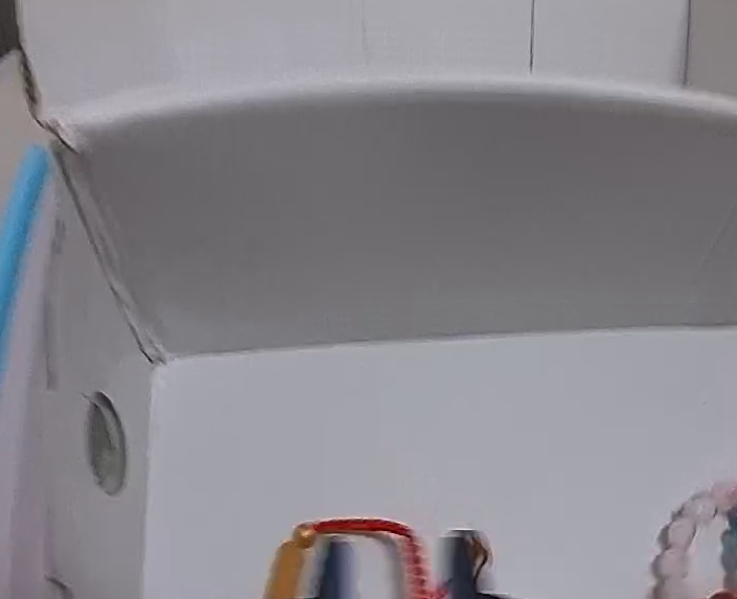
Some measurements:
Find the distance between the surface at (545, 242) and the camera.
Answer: 22.4 centimetres
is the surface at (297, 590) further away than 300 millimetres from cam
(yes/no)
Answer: no
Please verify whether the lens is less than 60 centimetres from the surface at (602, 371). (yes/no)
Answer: yes
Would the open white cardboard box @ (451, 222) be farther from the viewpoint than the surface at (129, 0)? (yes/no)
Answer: no
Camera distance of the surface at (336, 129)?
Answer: 18.0 centimetres
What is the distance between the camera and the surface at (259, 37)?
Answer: 36.7 centimetres
